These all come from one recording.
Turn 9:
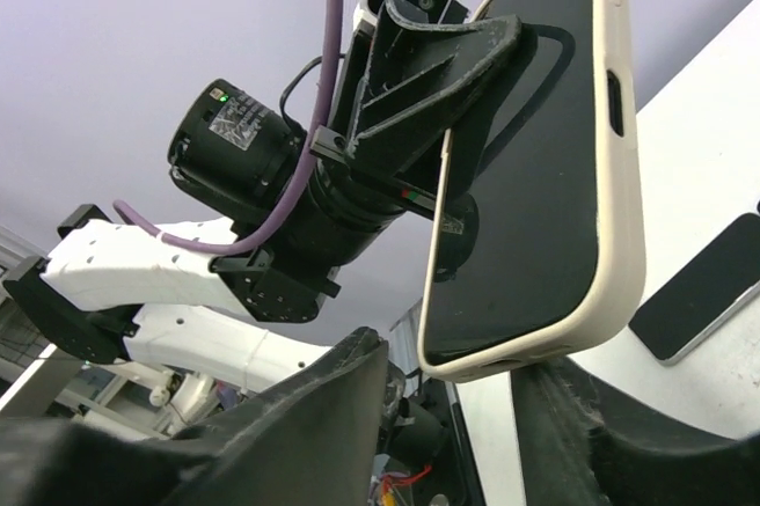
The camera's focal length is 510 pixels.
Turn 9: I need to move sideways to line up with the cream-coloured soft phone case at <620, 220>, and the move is 3.5 cm to the right.
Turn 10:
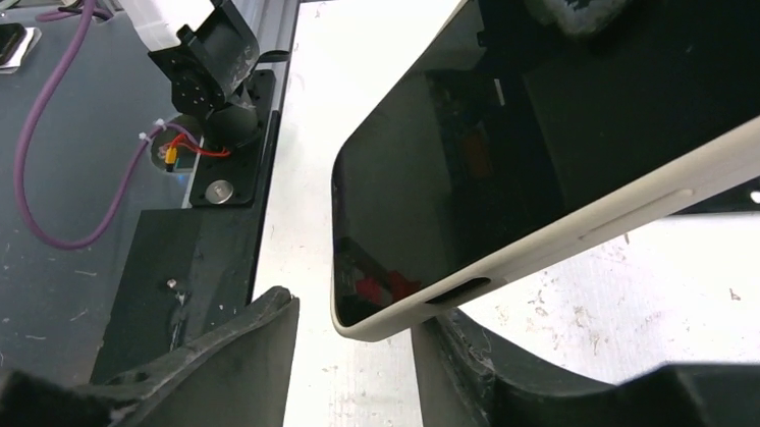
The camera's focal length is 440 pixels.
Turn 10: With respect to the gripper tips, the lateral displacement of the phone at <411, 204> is 1.6 cm to the right.
